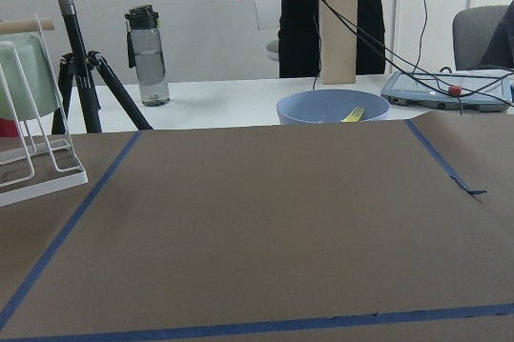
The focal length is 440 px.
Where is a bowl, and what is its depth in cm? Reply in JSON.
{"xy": [312, 106], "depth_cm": 83.4}
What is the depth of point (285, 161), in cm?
54.9
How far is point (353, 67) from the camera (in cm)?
121.8
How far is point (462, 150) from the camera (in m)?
0.568
